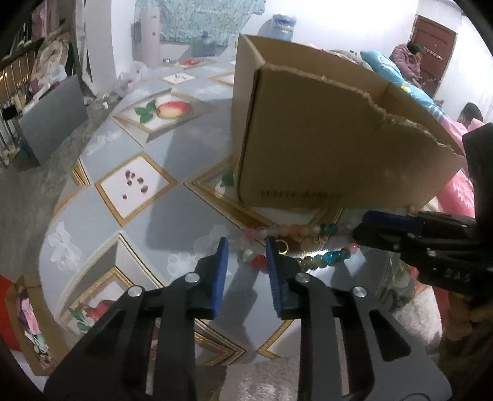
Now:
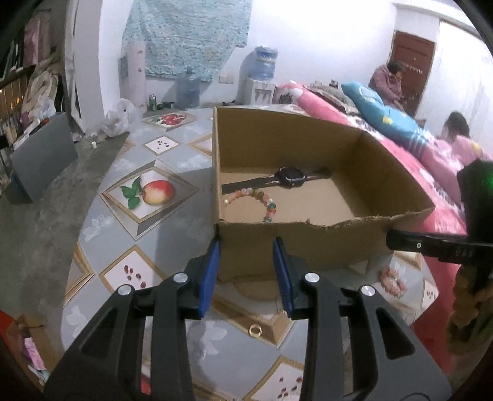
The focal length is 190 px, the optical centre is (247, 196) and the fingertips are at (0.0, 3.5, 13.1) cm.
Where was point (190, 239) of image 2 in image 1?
[206, 146]
